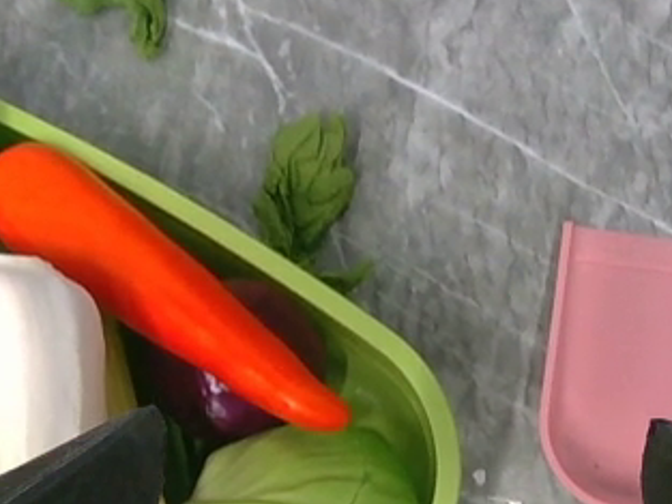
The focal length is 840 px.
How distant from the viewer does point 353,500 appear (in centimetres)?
30.1

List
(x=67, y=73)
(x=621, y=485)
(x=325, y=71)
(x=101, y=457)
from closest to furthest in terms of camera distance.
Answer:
(x=101, y=457), (x=621, y=485), (x=325, y=71), (x=67, y=73)

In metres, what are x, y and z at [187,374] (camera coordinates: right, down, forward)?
(-0.058, 0.049, 0.342)

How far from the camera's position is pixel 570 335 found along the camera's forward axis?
367 mm

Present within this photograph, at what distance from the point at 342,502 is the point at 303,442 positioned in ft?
0.098

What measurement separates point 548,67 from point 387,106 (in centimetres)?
7.9

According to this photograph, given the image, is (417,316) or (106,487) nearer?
(106,487)

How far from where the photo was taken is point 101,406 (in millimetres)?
287

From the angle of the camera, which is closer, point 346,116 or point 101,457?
point 101,457

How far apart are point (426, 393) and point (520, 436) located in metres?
0.087

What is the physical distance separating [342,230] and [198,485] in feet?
0.457

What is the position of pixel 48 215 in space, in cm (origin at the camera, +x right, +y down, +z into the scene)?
(-10.7, -1.3, 33.2)

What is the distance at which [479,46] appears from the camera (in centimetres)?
40.9

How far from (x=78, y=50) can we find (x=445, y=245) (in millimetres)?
224

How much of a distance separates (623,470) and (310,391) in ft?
0.498

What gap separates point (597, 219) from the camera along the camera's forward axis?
0.376m

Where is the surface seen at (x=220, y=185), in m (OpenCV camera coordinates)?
(-0.056, -0.032, 0.431)

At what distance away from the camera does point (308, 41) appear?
1.424 feet

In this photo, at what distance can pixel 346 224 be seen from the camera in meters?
0.409

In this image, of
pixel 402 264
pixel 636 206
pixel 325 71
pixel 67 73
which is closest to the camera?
pixel 636 206

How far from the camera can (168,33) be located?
457 mm

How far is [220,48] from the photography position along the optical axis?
0.446 m

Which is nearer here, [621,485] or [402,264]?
[621,485]
